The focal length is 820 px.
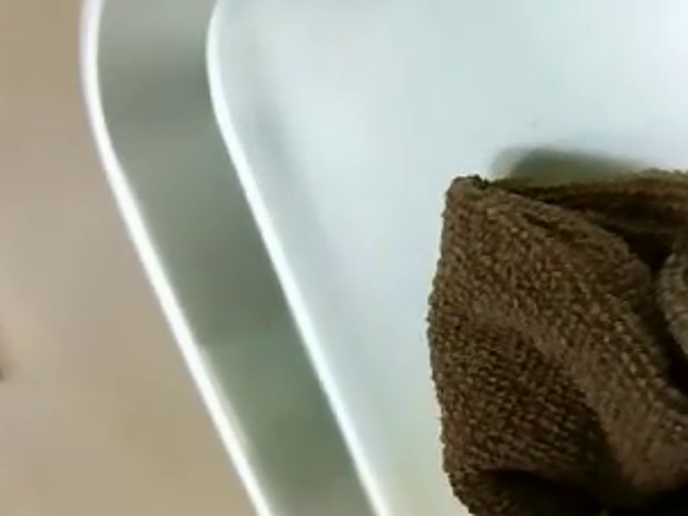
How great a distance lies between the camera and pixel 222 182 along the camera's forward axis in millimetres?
192

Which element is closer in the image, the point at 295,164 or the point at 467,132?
the point at 467,132

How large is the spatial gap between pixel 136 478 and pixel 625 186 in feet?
0.913

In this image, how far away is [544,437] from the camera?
11.3cm

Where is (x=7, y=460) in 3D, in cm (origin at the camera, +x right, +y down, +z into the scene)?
(-22.7, 13.5, 51.4)

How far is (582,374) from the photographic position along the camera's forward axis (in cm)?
11.0

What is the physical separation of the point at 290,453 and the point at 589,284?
11.5 cm

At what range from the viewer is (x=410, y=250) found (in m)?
0.165

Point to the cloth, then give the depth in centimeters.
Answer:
(686, 349), 10.2 centimeters

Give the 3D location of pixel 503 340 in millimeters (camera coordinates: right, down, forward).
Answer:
(23, 12, 118)

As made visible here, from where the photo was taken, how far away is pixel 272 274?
0.649 ft

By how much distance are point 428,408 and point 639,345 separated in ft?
0.269

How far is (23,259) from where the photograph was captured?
0.325 meters

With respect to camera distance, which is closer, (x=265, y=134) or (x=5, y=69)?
(x=265, y=134)

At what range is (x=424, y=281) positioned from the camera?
16.6 centimetres

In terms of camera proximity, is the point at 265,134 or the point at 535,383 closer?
the point at 535,383

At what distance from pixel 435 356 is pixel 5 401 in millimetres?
392

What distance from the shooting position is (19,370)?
0.396 metres
